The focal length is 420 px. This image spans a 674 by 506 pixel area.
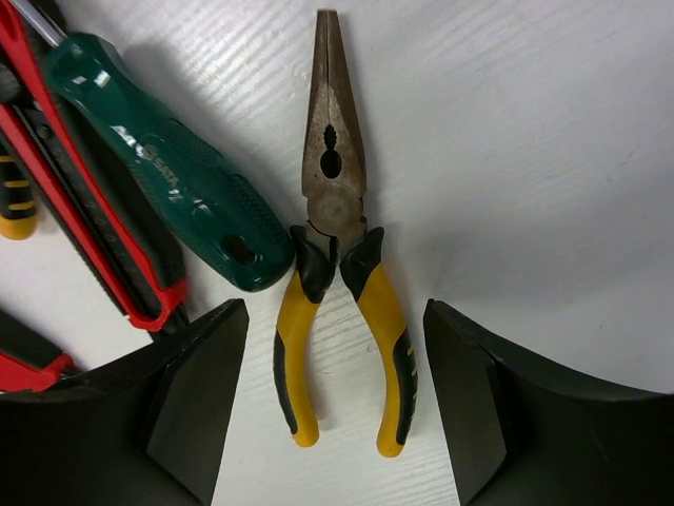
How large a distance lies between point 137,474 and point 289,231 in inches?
3.77

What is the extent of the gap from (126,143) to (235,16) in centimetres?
5.3

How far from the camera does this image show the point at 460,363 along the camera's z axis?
0.10 meters

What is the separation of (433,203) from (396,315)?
0.04 metres

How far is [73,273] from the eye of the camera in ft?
0.59

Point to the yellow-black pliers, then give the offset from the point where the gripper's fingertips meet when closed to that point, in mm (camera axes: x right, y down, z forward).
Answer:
(335,211), offset (1, -34, -10)

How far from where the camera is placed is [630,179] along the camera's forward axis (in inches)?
4.99

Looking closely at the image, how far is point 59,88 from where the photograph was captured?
0.410 ft

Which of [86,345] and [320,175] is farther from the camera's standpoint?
[86,345]

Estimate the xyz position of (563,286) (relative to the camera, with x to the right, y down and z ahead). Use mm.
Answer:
(80, 12, 142)

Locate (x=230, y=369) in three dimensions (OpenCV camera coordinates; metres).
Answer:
(-0.032, 0.037, 0.129)

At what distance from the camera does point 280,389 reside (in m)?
0.17

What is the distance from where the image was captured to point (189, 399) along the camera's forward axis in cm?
9.5

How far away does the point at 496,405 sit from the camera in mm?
81

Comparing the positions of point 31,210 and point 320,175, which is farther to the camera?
point 31,210

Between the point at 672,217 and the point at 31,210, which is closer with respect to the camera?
the point at 672,217

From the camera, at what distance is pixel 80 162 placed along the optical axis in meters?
0.14

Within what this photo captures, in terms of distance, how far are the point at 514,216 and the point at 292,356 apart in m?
0.09
